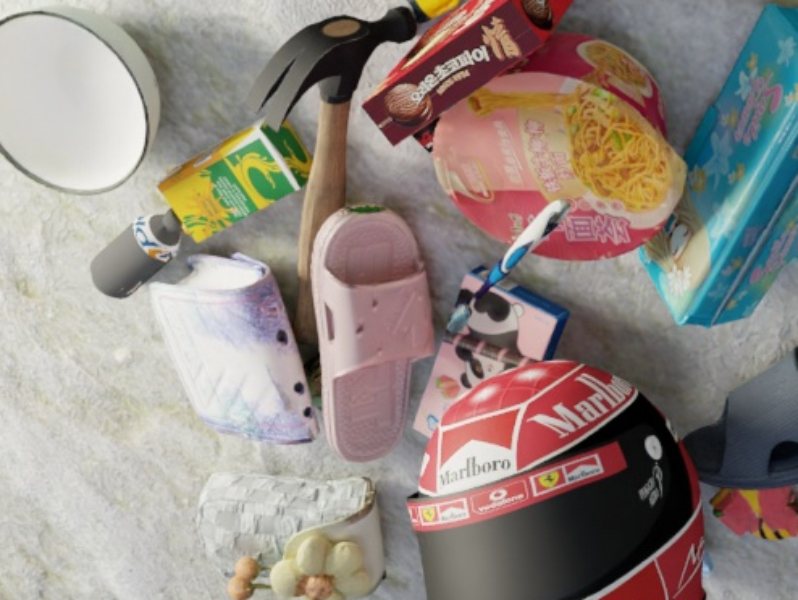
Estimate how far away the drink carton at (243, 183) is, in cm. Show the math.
Edge pixels: (172, 213), (301, 143)
Physical size across the line of sight ~ 12.0 cm
Size in the image = sqrt((301 - 172)**2 + (213 - 143)**2) = 147 px
Focal length ~ 1480 px
Distance = focal length * physical size / size in the image = 1480 * 12.0 / 147 = 120.8 cm
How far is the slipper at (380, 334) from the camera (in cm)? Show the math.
Edge pixels: (362, 206), (383, 457)
Physical size across the line of sight ~ 20.6 cm
Size in the image = sqrt((383 - 362)**2 + (457 - 206)**2) = 252 px
Distance = focal length * physical size / size in the image = 1480 * 20.6 / 252 = 121.0 cm
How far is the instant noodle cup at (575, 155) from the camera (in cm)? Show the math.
Edge pixels: (461, 213), (655, 81)
Physical size across the line of sight ~ 17.0 cm
Size in the image = sqrt((655 - 461)**2 + (213 - 81)**2) = 235 px
Distance = focal length * physical size / size in the image = 1480 * 17.0 / 235 = 107.1 cm
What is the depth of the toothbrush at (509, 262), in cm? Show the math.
Edge pixels: (564, 199), (446, 332)
Physical size across the line of sight ~ 13.5 cm
Size in the image = sqrt((564 - 446)**2 + (332 - 199)**2) = 178 px
Distance = focal length * physical size / size in the image = 1480 * 13.5 / 178 = 112.2 cm
